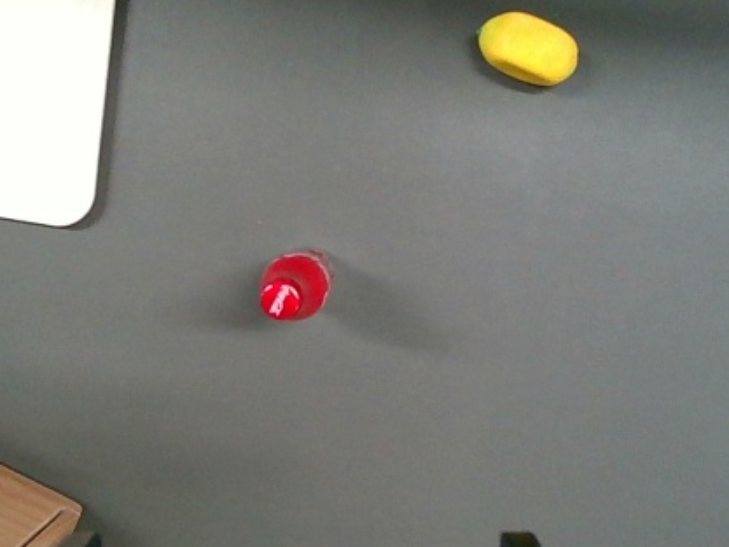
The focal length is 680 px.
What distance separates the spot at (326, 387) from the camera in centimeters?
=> 64.0 cm
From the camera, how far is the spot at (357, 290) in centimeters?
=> 63.3 cm
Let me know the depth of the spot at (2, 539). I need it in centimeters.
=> 54.2 cm
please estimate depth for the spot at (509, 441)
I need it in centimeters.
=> 64.7 cm
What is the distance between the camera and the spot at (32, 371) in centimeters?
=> 63.6 cm
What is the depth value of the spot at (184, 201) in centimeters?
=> 62.3 cm
